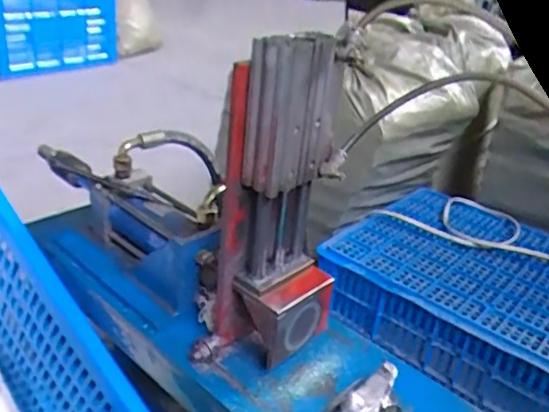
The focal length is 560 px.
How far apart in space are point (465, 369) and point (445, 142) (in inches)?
17.71

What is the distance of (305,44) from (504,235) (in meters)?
0.87

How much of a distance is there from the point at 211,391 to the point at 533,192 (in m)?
0.88

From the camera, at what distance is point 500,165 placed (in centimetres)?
115.9

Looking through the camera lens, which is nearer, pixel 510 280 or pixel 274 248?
pixel 274 248

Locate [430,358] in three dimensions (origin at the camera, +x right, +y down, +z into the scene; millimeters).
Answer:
(274, 267, 979)

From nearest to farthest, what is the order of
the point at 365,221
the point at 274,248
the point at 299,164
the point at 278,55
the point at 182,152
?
the point at 278,55 → the point at 299,164 → the point at 274,248 → the point at 182,152 → the point at 365,221

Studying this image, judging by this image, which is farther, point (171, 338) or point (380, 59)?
point (380, 59)

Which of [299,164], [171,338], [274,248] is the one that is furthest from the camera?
[171,338]

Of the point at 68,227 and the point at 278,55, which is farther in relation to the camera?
the point at 68,227

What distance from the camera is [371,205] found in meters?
1.18

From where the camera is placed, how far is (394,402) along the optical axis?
0.56 metres

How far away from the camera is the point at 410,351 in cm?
100.9

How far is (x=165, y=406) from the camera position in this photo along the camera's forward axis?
93.1 cm

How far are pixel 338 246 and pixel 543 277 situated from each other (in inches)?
15.07

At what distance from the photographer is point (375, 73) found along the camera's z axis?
97.7cm

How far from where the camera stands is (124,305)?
674 mm

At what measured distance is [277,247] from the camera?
581 millimetres

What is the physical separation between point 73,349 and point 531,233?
92.5cm

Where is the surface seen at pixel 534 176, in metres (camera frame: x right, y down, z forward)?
(0.538, -0.062, 1.157)

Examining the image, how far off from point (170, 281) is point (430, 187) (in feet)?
2.75

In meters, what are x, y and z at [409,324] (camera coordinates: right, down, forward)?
(0.239, 0.209, 0.990)

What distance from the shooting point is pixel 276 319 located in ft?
1.79
